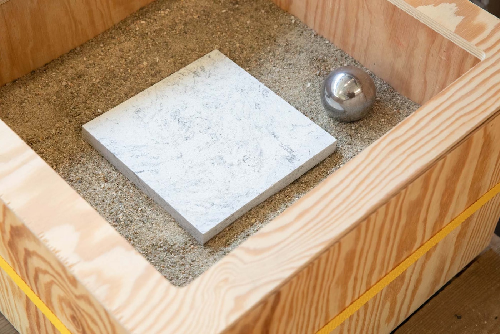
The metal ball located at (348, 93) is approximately 6.2 cm in width.
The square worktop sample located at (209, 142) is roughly 21.7 cm across.
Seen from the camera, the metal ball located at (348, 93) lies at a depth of 115.9 cm.
